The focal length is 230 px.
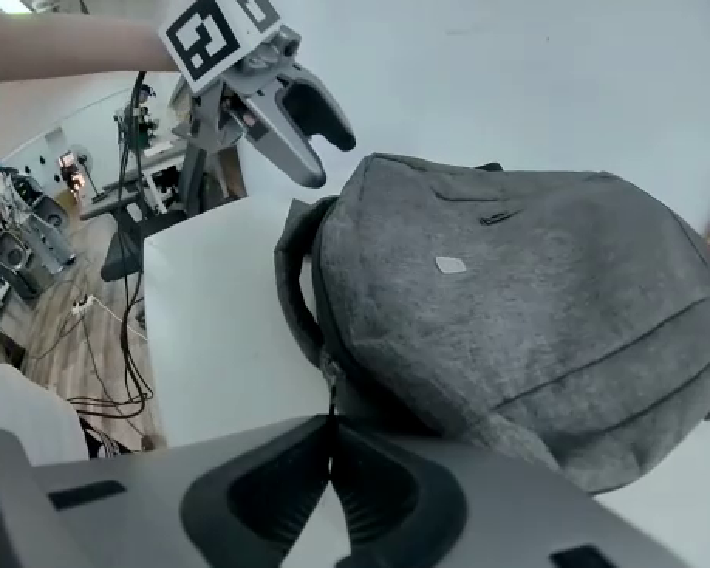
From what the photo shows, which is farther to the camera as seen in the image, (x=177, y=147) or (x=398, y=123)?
(x=177, y=147)

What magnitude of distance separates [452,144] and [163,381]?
24.84 inches

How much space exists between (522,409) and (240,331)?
181 mm

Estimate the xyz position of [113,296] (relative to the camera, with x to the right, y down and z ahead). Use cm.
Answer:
(-176.1, 6.7, 120.1)

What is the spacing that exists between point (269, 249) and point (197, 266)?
0.271 feet

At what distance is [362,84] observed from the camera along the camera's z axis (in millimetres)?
559

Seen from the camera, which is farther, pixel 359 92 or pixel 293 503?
pixel 359 92

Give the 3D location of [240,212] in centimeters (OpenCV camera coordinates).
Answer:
(-16.9, -10.9, 31.8)

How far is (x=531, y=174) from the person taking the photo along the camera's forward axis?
271mm

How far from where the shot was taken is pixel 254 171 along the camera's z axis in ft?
3.24

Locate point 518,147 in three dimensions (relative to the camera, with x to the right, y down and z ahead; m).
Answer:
(0.318, -0.261, 0.375)

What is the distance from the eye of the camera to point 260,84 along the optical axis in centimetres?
14.6

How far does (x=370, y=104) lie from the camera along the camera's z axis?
22.85 inches

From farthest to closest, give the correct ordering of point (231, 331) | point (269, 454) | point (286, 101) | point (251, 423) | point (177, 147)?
point (177, 147) → point (286, 101) → point (231, 331) → point (251, 423) → point (269, 454)

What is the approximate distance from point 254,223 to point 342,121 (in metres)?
0.17

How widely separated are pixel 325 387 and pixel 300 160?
177 mm

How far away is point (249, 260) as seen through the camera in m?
0.22

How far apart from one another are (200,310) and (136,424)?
1225 millimetres

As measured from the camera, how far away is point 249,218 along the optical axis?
0.990 ft

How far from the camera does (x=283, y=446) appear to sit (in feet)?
0.22

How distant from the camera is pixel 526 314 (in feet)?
0.43

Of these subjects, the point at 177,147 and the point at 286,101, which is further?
the point at 177,147

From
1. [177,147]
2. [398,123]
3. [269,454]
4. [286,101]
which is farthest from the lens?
[177,147]
